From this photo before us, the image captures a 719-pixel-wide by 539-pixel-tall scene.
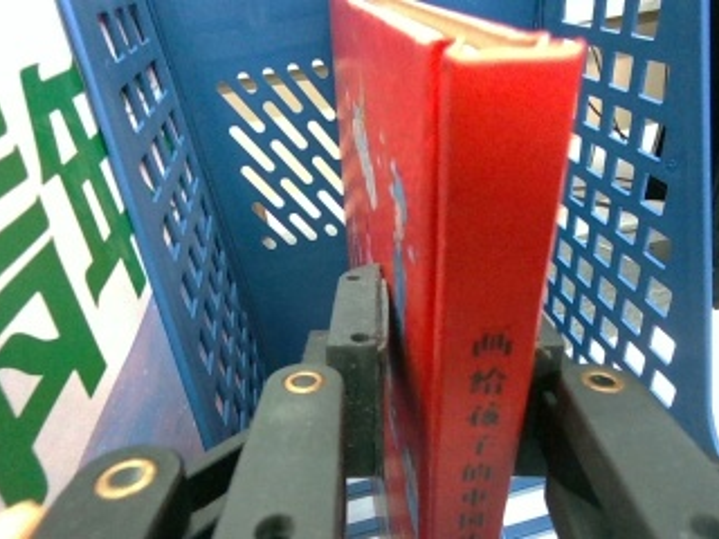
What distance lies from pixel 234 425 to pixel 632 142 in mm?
178

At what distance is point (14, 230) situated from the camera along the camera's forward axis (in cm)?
8.4

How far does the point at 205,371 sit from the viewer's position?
15.8cm

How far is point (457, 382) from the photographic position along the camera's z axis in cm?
6.3

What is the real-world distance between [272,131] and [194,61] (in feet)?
0.14

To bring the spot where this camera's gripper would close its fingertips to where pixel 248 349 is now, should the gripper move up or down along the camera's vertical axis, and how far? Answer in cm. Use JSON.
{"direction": "down", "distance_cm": 3.0}

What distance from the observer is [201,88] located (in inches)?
8.35

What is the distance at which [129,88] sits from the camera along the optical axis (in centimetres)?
14.8

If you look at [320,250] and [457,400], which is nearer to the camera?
[457,400]

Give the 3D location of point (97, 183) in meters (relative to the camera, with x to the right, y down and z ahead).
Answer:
(-0.061, -0.020, 0.117)

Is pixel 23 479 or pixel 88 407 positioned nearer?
pixel 23 479

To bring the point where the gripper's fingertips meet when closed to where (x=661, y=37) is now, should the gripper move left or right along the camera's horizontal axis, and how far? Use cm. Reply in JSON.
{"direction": "right", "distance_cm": 7.9}

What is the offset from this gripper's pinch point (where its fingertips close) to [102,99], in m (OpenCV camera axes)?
(-0.079, -0.050, 0.011)

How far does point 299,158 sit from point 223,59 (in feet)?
0.17

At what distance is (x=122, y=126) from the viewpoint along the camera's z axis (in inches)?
5.32

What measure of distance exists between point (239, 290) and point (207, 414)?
0.10 meters

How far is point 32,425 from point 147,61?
5.43 inches

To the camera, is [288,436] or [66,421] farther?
[66,421]

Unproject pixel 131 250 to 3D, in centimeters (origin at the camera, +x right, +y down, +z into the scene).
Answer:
(-5.8, -0.5, 12.8)

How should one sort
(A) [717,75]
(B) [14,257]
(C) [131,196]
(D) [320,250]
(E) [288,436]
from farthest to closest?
(A) [717,75] > (D) [320,250] > (C) [131,196] > (B) [14,257] > (E) [288,436]

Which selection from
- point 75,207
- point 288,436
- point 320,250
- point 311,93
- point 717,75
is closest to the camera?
point 288,436

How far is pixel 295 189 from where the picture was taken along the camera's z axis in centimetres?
24.2

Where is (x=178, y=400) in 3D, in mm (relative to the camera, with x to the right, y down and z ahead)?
(-50, 36, 137)

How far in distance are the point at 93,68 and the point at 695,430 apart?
0.22 m

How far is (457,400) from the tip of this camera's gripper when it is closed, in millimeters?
50

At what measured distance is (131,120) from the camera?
0.15 m

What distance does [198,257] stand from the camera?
0.604 feet
